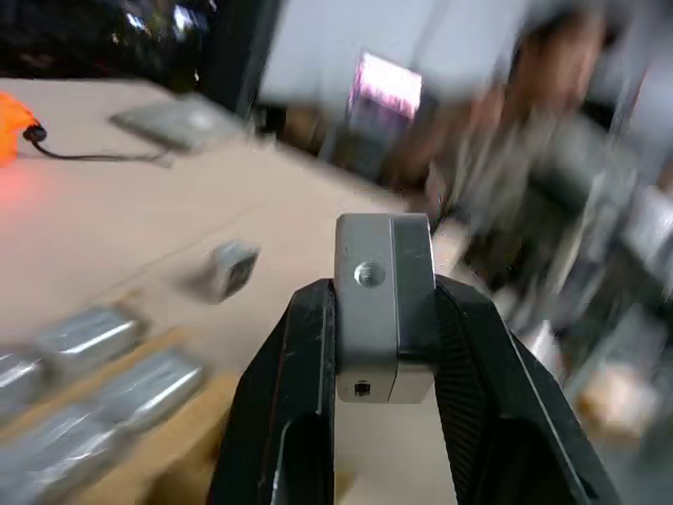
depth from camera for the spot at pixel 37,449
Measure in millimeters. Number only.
148

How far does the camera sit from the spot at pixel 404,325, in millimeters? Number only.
85

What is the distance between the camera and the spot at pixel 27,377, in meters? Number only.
0.174

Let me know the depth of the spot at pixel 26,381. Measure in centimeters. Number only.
17.4

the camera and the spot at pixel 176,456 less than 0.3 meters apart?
Yes.

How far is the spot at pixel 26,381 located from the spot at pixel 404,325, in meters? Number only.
0.175

